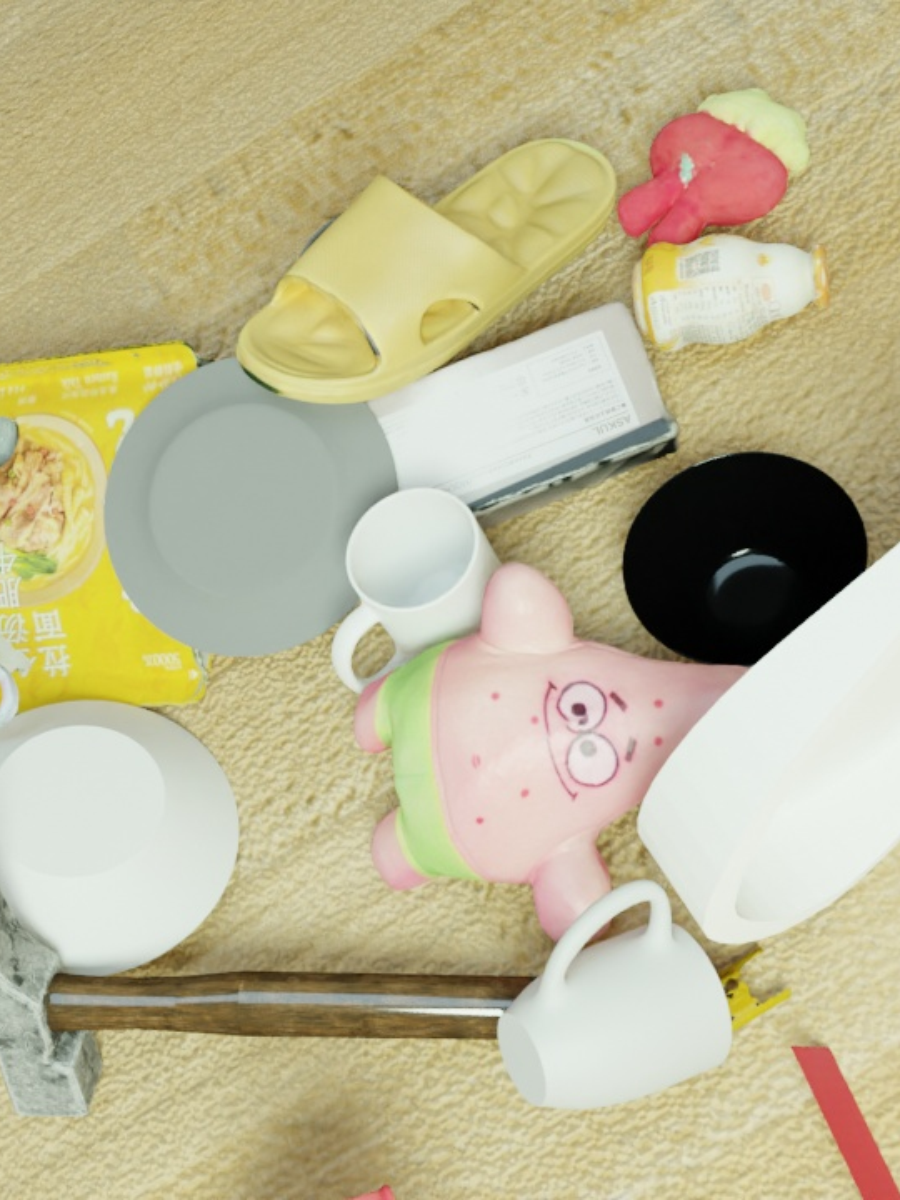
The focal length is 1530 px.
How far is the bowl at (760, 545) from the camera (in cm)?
80.5
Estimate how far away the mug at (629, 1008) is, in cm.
69.4
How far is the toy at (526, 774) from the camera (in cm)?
76.8
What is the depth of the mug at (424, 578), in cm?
83.8
